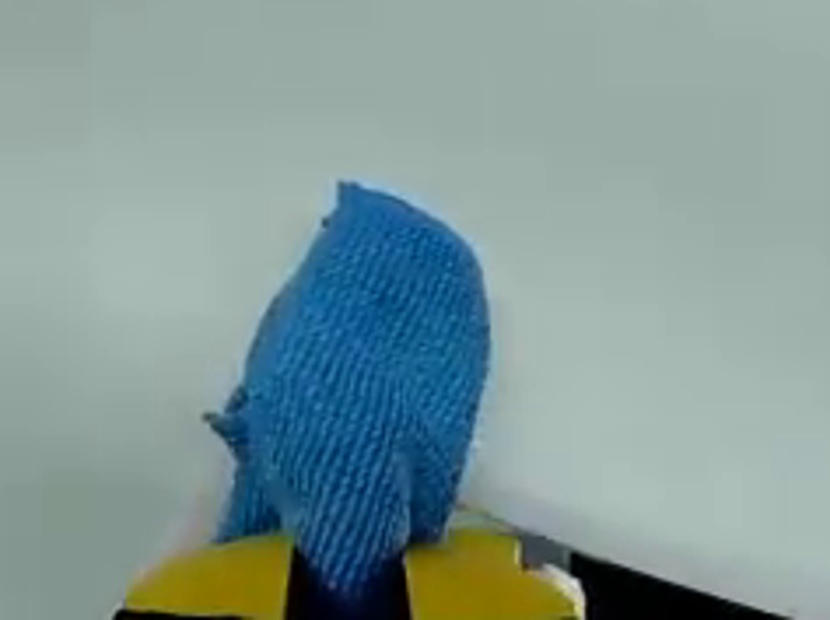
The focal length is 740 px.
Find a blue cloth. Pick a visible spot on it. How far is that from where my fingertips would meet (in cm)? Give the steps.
Where the fingertips would meet: at (369, 510), depth ~ 12.8 cm
Blue cloth: at (348, 425), depth ~ 10.6 cm
Forward = object depth - fingertip depth = 10.6 - 12.8 = -2.2 cm
Right of the fingertips ~ -0.5 cm
Down from the fingertips ~ -2.3 cm
Total distance = sqrt(forward**2 + right**2 + down**2) = sqrt((-2.2)**2 + (-0.5)**2 + (-2.3)**2) = 3.2 cm
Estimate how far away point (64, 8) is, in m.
0.200
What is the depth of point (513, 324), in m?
0.146
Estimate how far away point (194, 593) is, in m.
0.084
